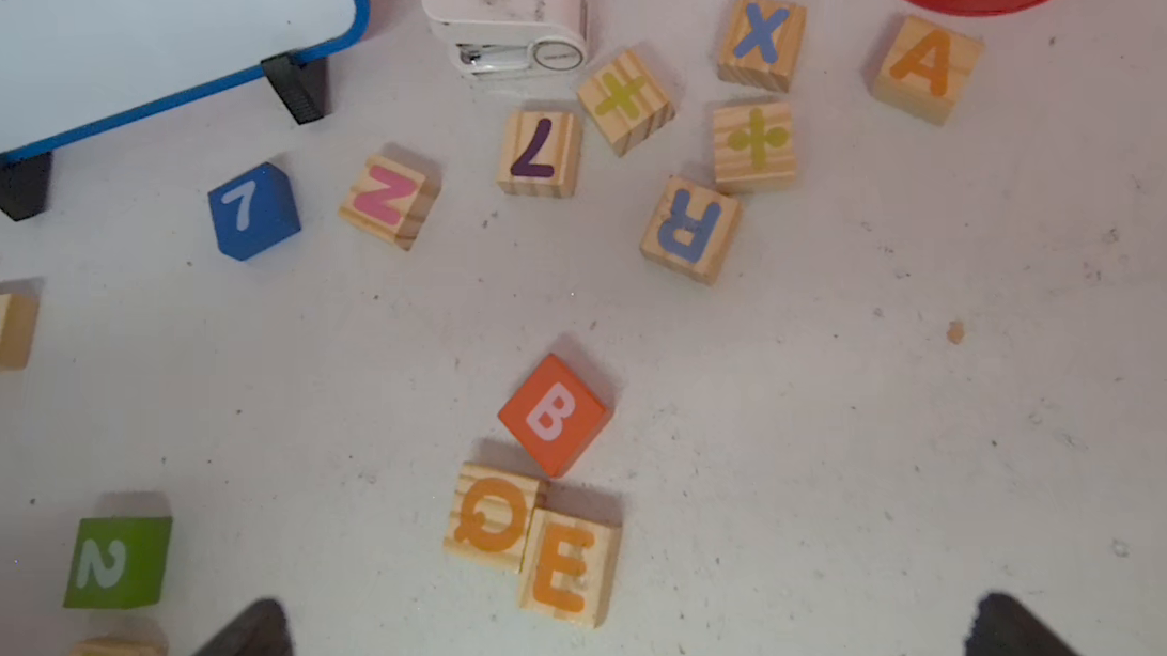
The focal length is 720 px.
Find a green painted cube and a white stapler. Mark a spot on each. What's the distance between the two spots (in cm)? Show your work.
Green painted cube: pixel (120, 547), depth: about 27.6 cm
White stapler: pixel (512, 22), depth: about 29.1 cm
Difference across the image: about 24.2 cm
Depth difference = 29.1 - 27.6 = 1.5 cm
Total distance = sqrt(difference across the image^2 + depth difference^2) = sqrt(24.2^2 + 1.5^2) = 24.2 cm
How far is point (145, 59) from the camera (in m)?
0.318
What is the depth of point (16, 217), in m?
0.346
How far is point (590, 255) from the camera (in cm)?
29.3
